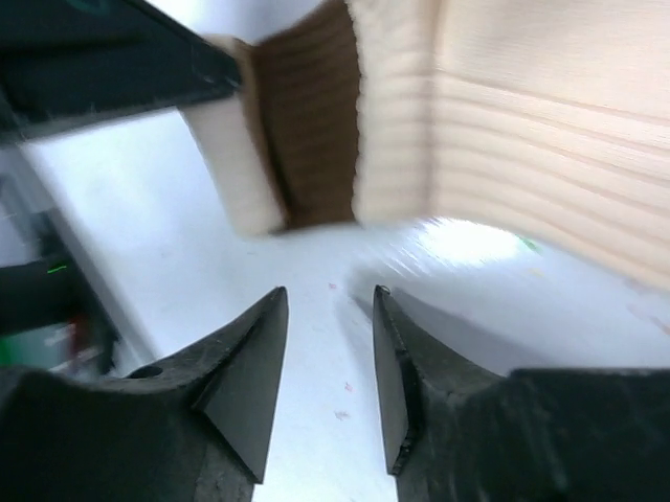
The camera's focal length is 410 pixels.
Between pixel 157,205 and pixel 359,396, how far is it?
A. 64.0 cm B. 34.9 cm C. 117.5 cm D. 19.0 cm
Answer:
D
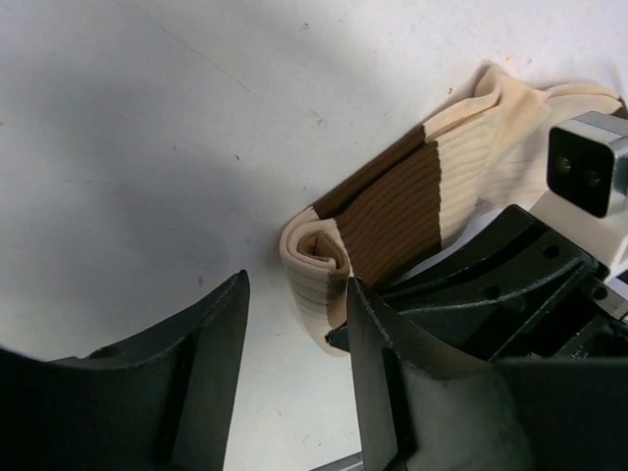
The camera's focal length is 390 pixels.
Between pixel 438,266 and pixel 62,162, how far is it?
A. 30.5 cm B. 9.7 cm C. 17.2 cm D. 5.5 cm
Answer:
C
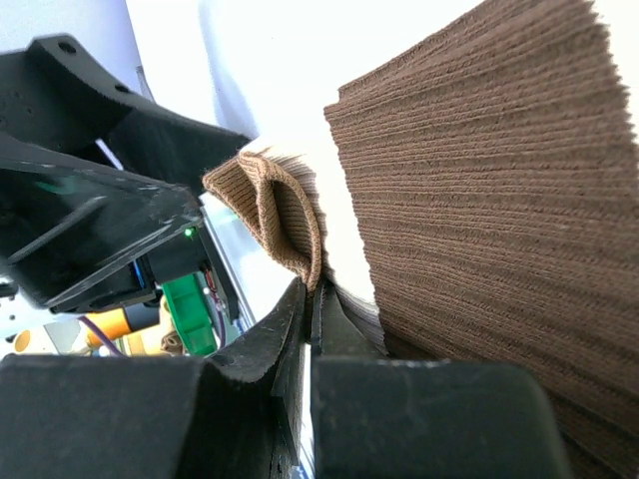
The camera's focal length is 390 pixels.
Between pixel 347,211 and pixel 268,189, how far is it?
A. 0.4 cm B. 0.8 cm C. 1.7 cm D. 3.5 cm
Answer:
D
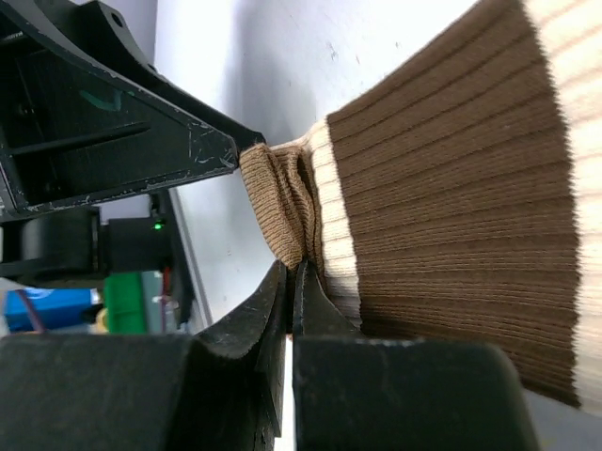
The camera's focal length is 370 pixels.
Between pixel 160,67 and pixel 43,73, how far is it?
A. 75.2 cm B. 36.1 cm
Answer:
B
